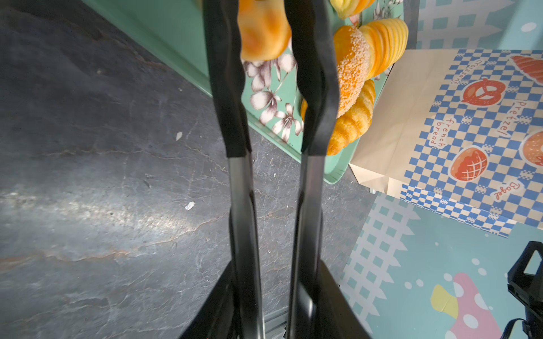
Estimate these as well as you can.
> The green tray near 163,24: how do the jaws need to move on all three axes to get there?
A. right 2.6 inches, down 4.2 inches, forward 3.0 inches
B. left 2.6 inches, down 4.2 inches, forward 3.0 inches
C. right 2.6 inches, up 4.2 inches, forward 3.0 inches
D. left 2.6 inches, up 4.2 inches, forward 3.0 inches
D. left 2.6 inches, up 4.2 inches, forward 3.0 inches
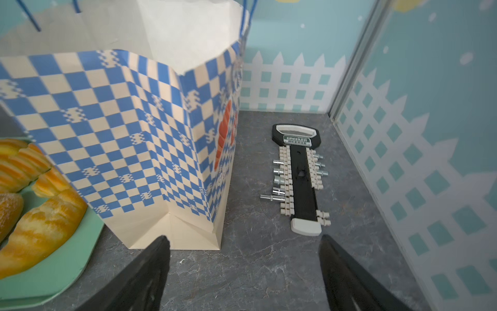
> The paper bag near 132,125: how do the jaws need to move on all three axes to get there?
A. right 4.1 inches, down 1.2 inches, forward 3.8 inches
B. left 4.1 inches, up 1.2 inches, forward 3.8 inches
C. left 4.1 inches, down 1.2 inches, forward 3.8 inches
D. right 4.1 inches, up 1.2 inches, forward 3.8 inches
B. left 4.1 inches, up 1.2 inches, forward 3.8 inches
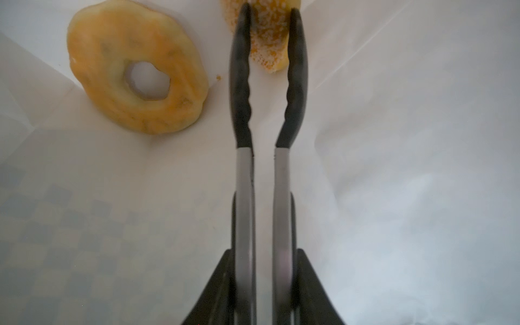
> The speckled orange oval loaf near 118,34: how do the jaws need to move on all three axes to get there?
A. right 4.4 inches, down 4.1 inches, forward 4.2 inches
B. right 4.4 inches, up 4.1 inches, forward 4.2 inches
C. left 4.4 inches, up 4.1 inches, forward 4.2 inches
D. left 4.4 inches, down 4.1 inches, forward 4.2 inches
C. left 4.4 inches, up 4.1 inches, forward 4.2 inches
